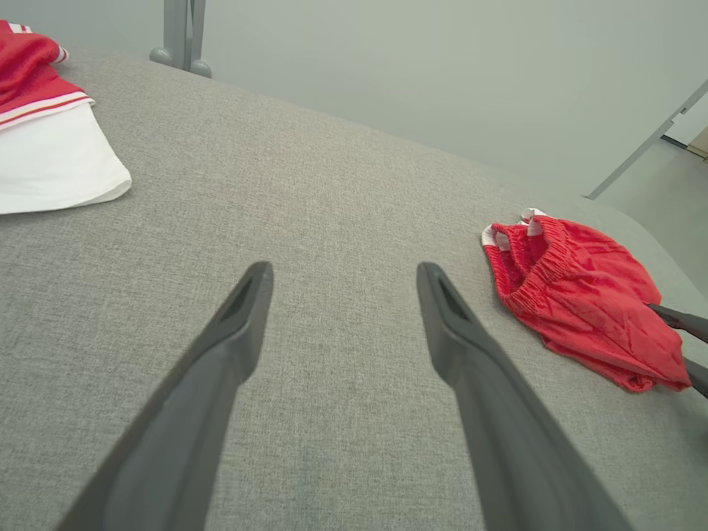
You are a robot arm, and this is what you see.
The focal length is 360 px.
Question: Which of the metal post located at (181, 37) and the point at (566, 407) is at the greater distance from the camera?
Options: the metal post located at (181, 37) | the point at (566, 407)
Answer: the metal post located at (181, 37)

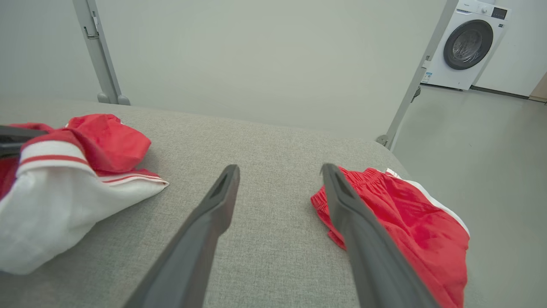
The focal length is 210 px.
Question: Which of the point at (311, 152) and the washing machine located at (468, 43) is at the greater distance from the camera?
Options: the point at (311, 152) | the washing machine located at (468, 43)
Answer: the washing machine located at (468, 43)

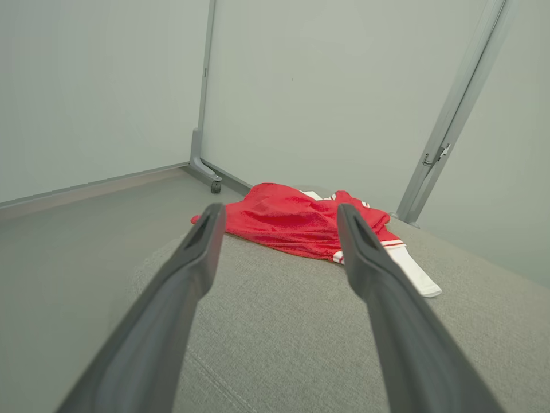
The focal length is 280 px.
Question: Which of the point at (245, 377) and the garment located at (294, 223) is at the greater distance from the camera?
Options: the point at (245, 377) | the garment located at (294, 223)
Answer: the garment located at (294, 223)

